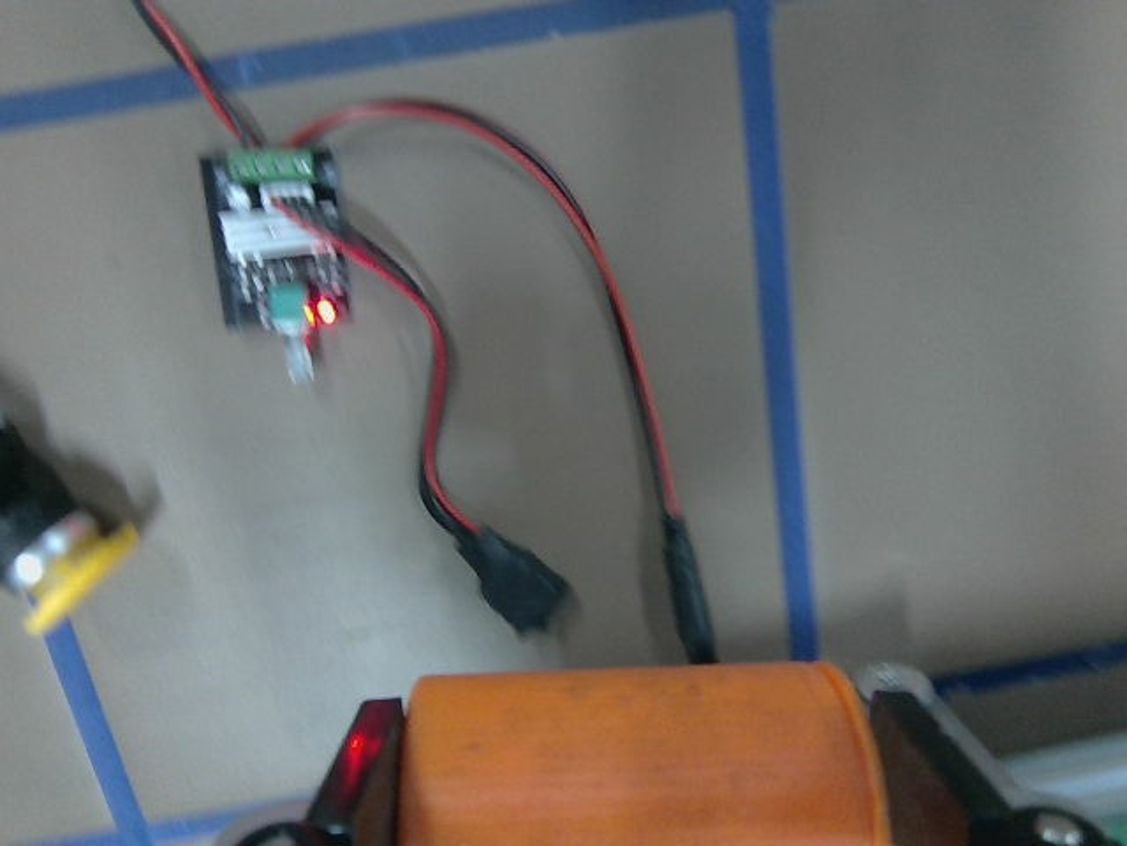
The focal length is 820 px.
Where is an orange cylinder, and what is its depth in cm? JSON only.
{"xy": [726, 753], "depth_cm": 11.9}
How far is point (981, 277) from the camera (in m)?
0.25
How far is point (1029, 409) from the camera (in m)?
0.27
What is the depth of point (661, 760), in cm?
11.9
